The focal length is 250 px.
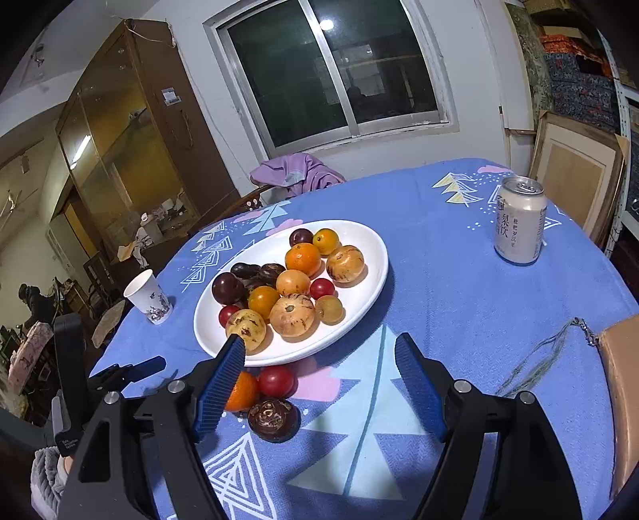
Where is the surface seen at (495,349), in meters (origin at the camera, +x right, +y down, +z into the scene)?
(0.152, 0.066, 0.168)

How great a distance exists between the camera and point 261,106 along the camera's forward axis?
1.259 metres

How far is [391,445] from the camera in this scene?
5.62 inches

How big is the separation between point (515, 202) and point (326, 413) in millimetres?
274

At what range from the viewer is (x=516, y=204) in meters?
0.187

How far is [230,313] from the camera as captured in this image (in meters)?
0.274

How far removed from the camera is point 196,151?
1127 mm

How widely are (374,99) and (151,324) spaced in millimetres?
1444

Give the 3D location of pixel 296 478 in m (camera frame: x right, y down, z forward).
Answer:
(-0.019, 0.159, 0.140)

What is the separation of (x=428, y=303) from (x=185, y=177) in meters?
1.273

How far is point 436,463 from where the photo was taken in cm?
11.9

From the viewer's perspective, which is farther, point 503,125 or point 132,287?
point 503,125

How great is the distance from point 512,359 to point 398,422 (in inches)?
4.37

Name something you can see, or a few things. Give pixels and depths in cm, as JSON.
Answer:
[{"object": "dark brown fruit", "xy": [274, 416], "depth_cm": 17.3}]

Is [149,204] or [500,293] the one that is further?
[149,204]

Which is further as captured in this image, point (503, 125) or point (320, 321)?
point (503, 125)

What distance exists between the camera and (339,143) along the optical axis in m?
1.259

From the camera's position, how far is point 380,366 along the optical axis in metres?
0.202
